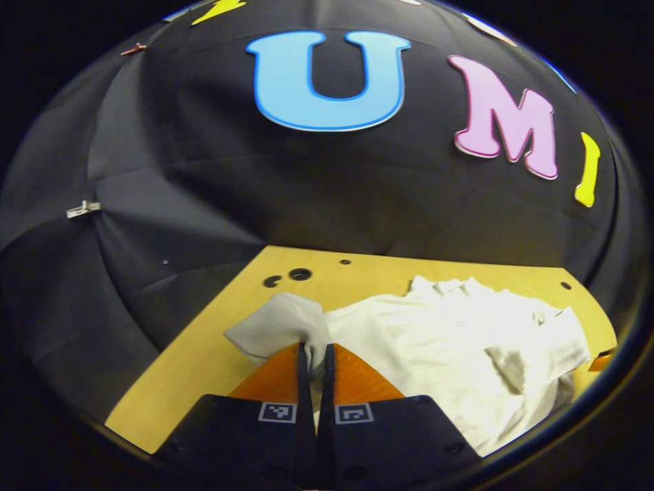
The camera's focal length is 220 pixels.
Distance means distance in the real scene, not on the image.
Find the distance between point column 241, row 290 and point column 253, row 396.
About 0.371 m
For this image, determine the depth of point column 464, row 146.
About 0.342 m
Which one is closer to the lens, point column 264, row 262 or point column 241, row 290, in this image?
Point column 241, row 290
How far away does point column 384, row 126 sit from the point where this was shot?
About 0.349 m
